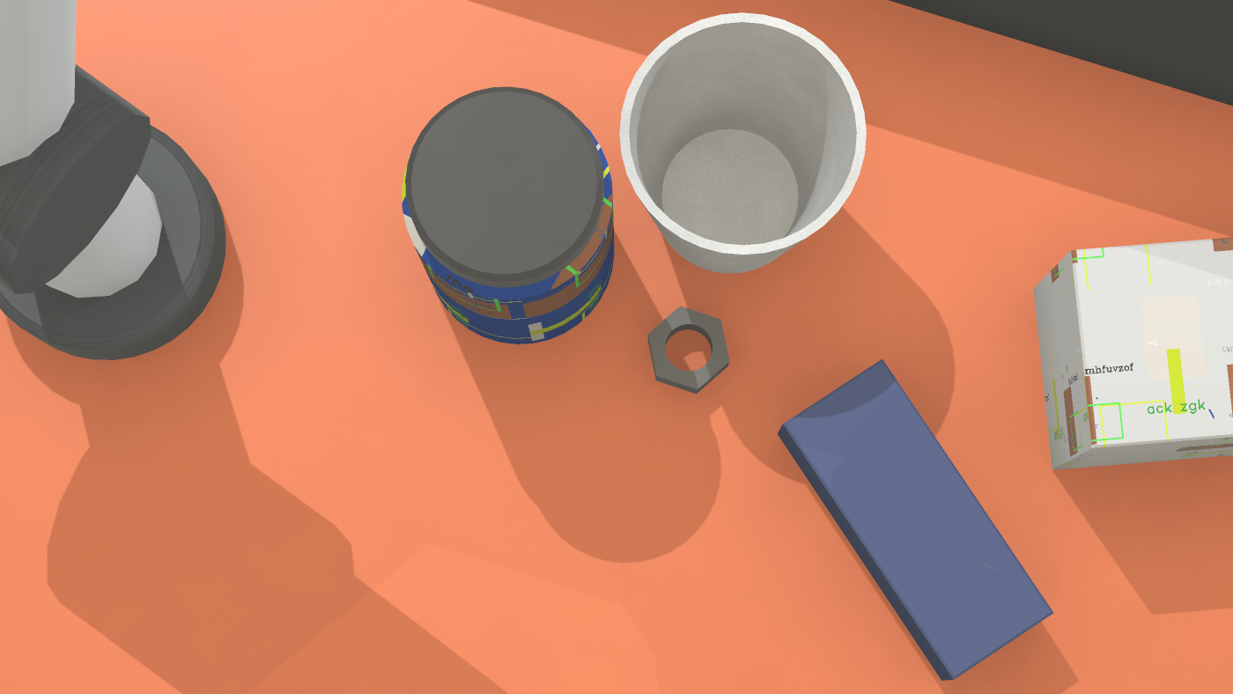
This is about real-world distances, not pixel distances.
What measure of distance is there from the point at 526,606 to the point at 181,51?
231 mm

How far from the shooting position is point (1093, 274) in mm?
839

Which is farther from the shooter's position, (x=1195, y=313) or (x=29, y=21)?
(x=1195, y=313)

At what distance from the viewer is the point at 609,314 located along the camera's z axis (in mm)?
918

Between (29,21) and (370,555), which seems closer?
(29,21)

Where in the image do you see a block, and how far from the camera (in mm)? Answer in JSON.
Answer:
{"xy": [913, 521], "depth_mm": 873}

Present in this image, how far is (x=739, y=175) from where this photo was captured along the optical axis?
920 millimetres

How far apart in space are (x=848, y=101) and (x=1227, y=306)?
13.8 centimetres

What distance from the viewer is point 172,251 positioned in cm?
88.6

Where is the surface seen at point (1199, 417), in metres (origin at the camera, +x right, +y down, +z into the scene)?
(0.185, 0.022, 0.832)

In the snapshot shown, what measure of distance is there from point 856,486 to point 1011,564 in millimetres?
57

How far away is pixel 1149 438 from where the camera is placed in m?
0.83

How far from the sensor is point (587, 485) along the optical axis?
0.91 meters

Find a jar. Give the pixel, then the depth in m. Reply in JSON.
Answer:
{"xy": [511, 214], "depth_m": 0.793}

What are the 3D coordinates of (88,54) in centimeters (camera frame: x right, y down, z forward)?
(-18.7, -10.4, 93.1)

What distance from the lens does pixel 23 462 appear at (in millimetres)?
912

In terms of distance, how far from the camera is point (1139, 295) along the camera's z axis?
83.8 centimetres

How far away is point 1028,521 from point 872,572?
0.06 m

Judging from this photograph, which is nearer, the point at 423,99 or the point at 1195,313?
the point at 1195,313
